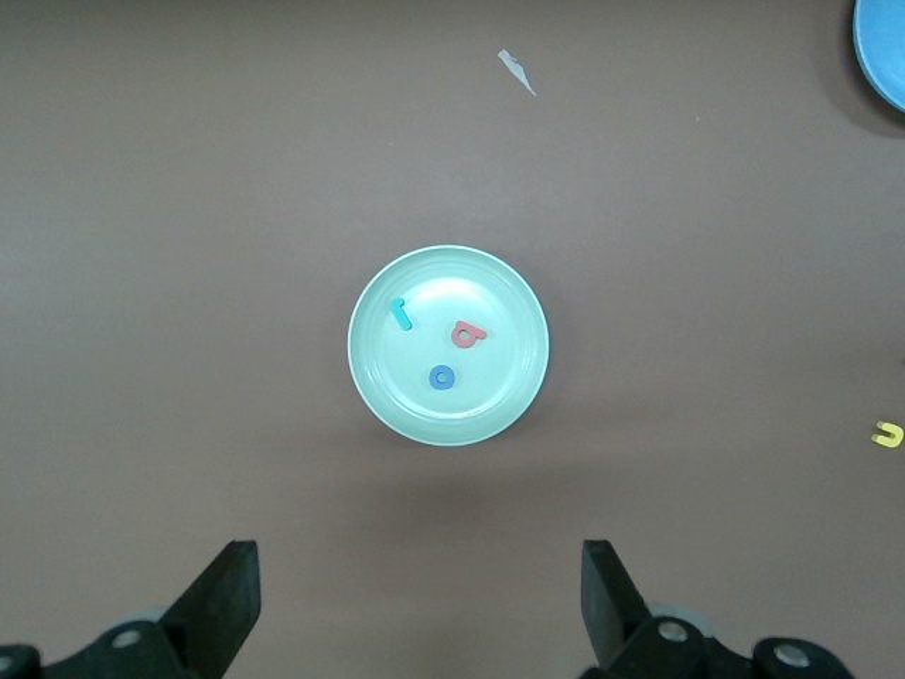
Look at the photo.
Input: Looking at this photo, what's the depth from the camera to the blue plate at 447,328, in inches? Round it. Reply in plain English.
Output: Estimated at 22 inches.
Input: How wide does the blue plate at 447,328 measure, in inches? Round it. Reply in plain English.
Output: Around 8 inches, I'd say.
